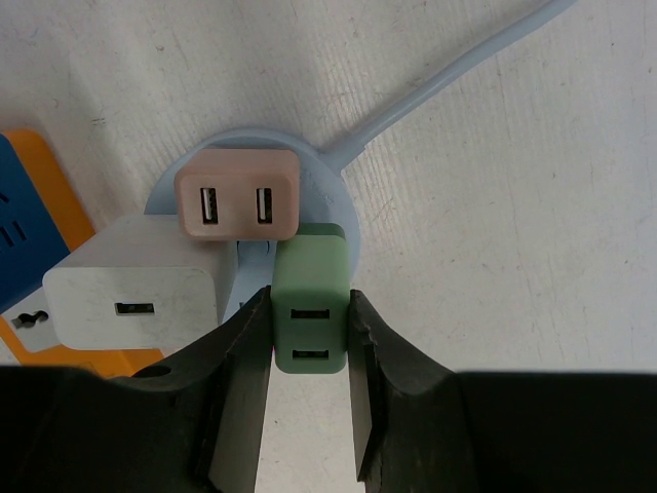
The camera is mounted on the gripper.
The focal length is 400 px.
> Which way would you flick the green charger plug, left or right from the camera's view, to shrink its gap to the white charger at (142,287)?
left
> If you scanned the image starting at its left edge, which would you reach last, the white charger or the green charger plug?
the green charger plug
